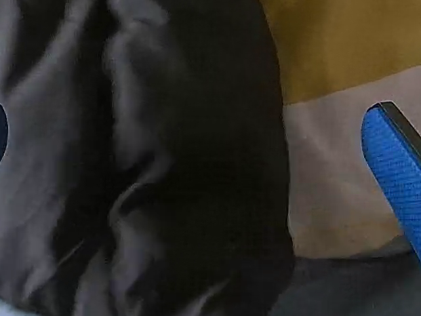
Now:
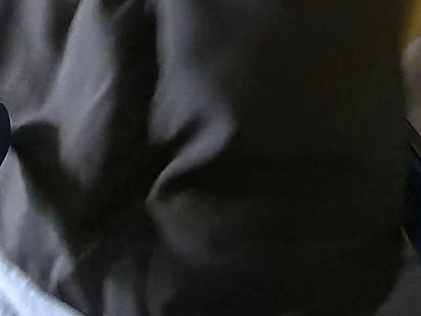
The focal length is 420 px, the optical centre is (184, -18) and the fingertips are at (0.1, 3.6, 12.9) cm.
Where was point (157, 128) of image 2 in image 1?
[117, 161]
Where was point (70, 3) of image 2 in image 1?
[29, 73]
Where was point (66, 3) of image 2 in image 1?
[25, 73]
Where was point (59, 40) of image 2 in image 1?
[24, 101]
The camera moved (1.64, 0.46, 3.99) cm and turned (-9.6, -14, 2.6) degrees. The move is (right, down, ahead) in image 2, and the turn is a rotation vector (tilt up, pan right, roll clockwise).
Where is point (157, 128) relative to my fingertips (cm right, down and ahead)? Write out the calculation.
Match in image 1: (117, 161)
Lens distortion: too large to triangulate
Estimated depth ≈ 9.3 cm
Right of the camera ≈ -0.6 cm
Down from the camera ≈ 3.4 cm
From the fingertips = (right, down, depth) − fingertips = (-0.6, 3.4, 9.3) − (0.1, 3.6, 12.9) = (-0.7, -0.2, -3.6) cm
Between the fingers? maybe
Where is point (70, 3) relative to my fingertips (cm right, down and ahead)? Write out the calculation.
Match in image 1: (29, 73)
Lens distortion: too large to triangulate
Estimated depth ≈ 12.5 cm
Right of the camera = (x − centre x) × depth / focal length = (70 − 184) × 12.5 / 420 = -3.4 cm
Down from the camera = (y − centre y) × depth / focal length = (3 − (-18)) × 12.5 / 420 = 0.6 cm
From the fingertips = (right, down, depth) − fingertips = (-3.4, 0.6, 12.5) − (0.1, 3.6, 12.9) = (-3.5, -3.0, -0.4) cm
Between the fingers? no
